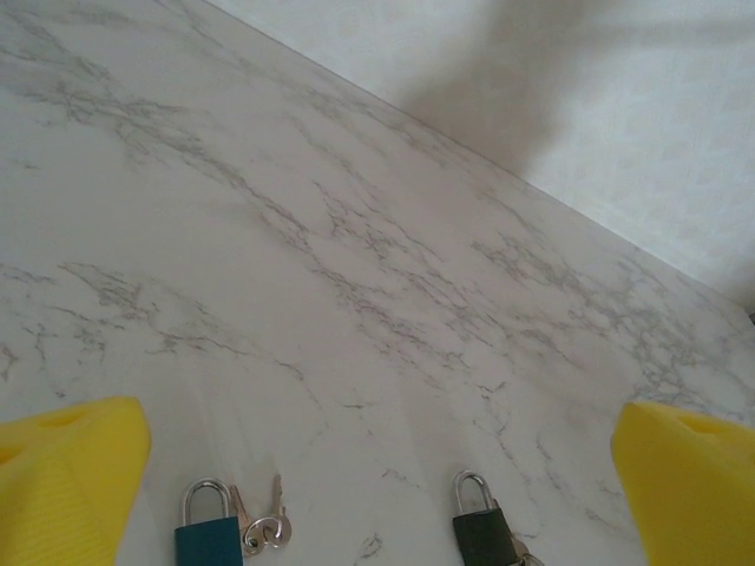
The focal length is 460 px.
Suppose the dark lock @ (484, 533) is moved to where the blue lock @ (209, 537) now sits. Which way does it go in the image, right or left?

Left.

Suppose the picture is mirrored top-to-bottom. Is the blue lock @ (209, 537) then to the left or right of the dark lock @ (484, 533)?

Left.

